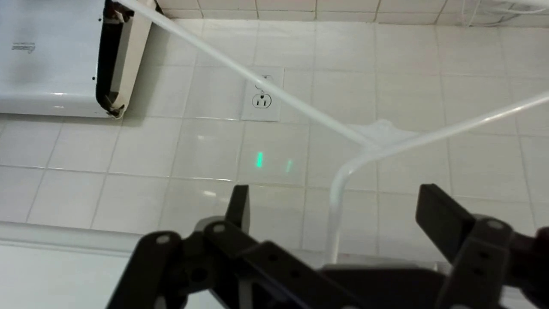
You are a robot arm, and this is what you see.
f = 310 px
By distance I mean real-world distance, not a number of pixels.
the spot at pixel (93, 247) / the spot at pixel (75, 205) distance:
41.2 centimeters
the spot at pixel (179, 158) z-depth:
54.0 centimeters
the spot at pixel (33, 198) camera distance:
53.0 centimeters
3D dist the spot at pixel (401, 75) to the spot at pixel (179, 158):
42.4 centimeters
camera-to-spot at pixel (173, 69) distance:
60.4 centimeters
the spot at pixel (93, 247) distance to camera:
18.0 centimeters
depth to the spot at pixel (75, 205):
52.2 centimeters
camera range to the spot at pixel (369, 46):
60.2 centimeters
